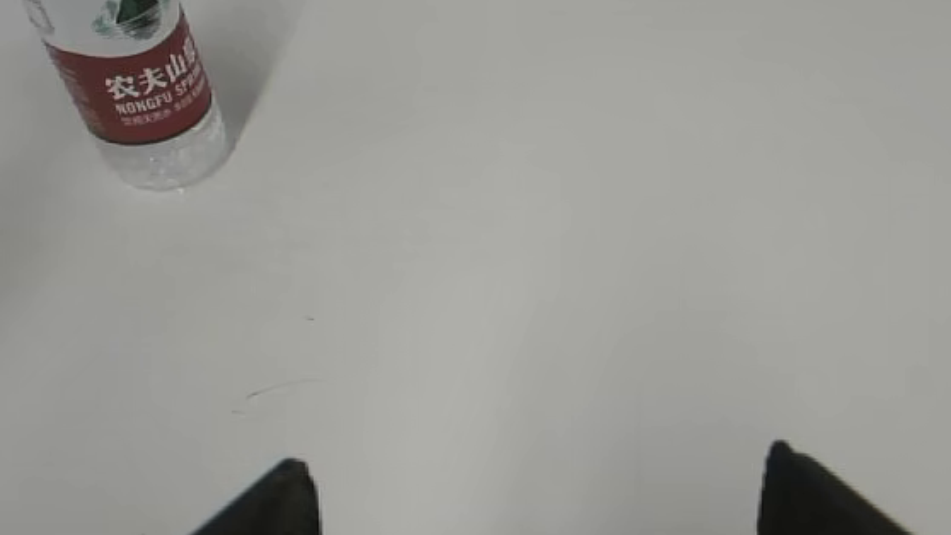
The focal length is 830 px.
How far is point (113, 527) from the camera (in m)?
0.339
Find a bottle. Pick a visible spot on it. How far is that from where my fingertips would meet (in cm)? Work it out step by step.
Where the fingertips would meet: pixel (540, 512), depth ≈ 12.1 cm
Bottle: pixel (142, 79), depth ≈ 38.7 cm
Ahead = object depth − fingertip depth = 38.7 − 12.1 = 26.6 cm
Right of the fingertips ≈ -18.5 cm
Down from the fingertips ≈ -14.4 cm
Total distance = √(ahead² + right² + down²) = √(26.6² + (-18.5)² + (-14.4)²) = 35.5 cm
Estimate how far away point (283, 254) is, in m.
0.423
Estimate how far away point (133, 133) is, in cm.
40.7
